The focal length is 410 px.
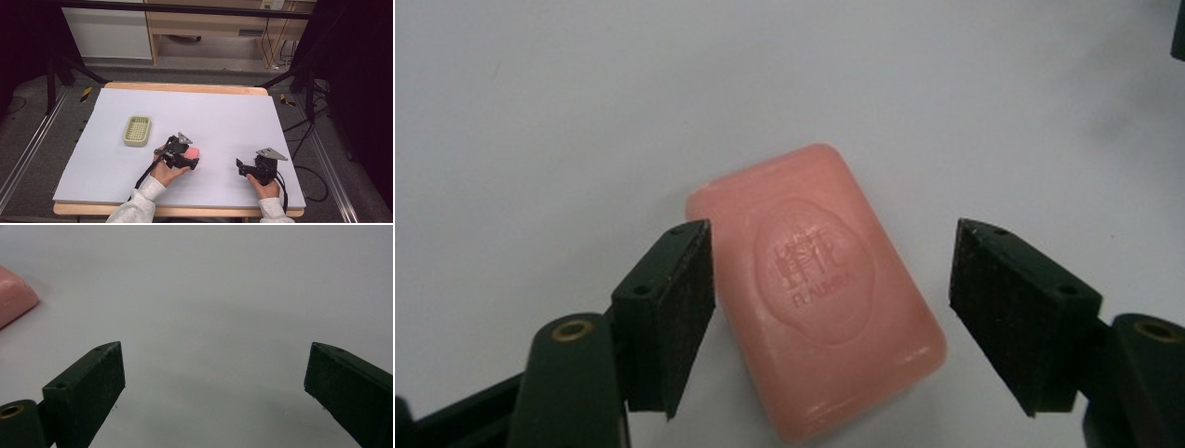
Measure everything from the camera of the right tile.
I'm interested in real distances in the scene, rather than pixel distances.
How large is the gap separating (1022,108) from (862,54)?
7.4cm

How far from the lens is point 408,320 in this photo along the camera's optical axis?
12.6 cm

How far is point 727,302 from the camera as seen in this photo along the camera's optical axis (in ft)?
0.371

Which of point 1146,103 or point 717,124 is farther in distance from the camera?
point 1146,103

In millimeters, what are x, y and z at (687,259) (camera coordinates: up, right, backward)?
(-7, -20, -80)

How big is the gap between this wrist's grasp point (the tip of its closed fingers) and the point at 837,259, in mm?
5

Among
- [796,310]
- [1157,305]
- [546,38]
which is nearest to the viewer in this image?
[796,310]

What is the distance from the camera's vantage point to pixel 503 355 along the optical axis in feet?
0.408

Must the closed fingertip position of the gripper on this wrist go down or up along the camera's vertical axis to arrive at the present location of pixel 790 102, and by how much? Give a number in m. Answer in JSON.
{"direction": "up", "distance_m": 0.058}

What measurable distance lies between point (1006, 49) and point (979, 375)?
149 mm

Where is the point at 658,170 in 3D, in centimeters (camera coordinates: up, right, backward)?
(2.0, -4.9, -15.2)

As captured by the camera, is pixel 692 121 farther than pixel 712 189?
Yes

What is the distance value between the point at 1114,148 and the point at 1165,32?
8.3 cm

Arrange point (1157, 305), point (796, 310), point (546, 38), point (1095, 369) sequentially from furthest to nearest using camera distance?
point (546, 38) > point (1157, 305) > point (796, 310) > point (1095, 369)

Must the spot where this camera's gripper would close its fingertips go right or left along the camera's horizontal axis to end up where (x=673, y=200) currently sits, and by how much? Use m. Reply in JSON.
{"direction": "left", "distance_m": 0.052}

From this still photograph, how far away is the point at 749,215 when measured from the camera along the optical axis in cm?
11.8

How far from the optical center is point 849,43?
0.598 feet

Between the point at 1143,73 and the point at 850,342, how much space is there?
19.8 centimetres

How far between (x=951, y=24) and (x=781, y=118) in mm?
99

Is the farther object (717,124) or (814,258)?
(717,124)

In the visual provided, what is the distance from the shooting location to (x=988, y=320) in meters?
0.085

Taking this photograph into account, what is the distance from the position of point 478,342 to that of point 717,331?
0.244ft

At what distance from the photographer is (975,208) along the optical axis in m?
0.156

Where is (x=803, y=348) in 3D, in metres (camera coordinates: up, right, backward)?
(-0.032, 0.004, -0.106)

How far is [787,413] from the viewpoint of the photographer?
103 millimetres

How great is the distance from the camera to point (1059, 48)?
0.627 feet

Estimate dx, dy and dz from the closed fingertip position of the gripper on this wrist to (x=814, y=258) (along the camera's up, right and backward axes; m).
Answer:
(-0.002, -0.003, -0.001)
